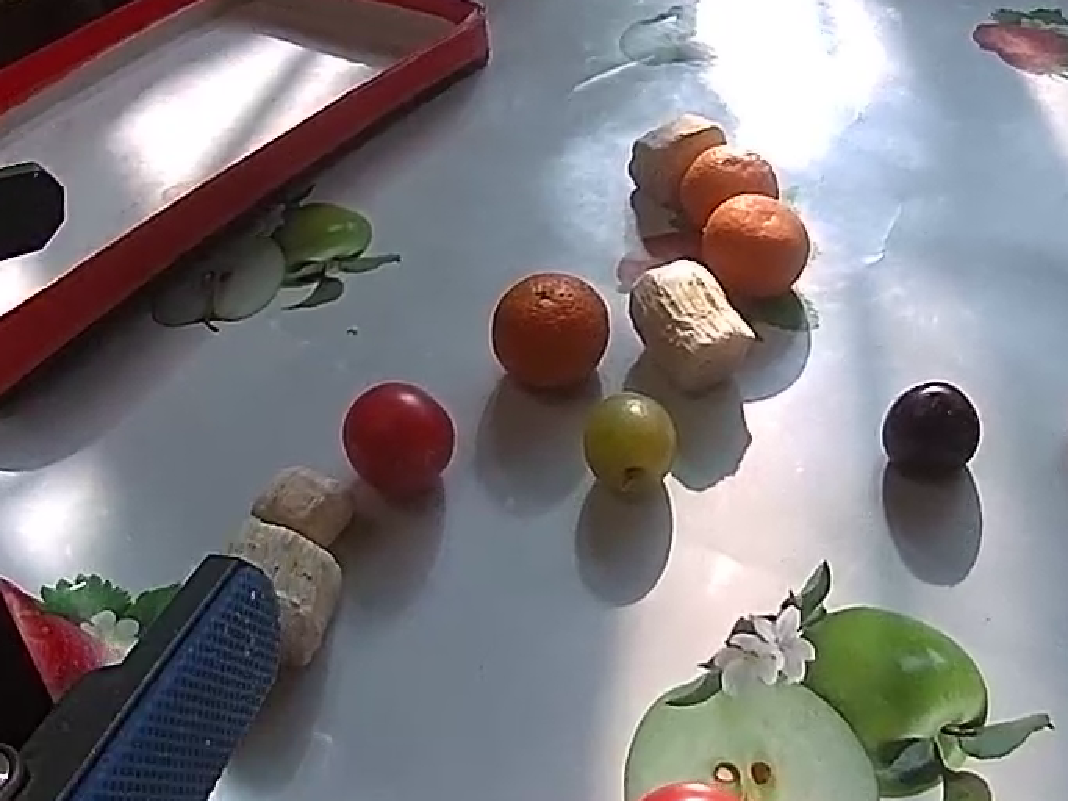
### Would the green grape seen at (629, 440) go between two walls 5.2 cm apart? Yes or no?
Yes.

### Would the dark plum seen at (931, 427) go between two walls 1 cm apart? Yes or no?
No.

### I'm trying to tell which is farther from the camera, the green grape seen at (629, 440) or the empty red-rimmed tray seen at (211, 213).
The empty red-rimmed tray.

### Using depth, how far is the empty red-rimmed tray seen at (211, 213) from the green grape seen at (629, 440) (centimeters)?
Around 19.6 cm.

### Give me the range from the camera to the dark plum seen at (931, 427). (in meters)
Around 0.257 m.

